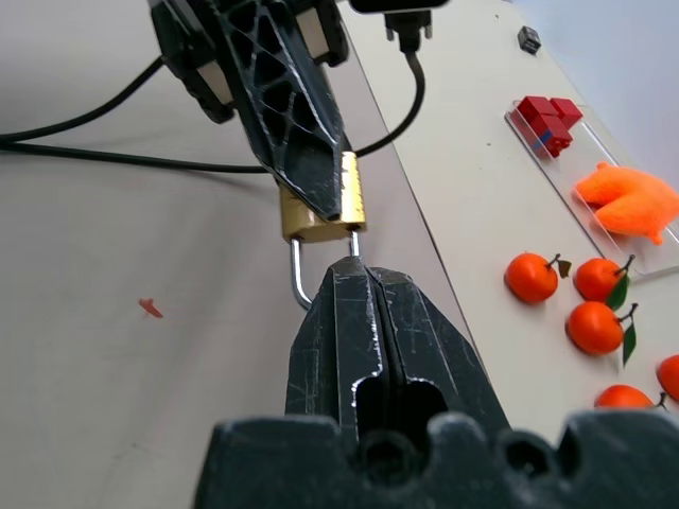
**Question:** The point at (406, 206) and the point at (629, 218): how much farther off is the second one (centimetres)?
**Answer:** 5.7

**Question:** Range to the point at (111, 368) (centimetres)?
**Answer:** 21.2

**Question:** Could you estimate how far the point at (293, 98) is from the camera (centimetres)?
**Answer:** 12.2

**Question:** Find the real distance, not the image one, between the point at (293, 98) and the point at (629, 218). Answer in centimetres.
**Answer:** 44.3

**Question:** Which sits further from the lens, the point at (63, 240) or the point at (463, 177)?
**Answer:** point at (463, 177)

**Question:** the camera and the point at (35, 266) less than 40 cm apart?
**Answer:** yes

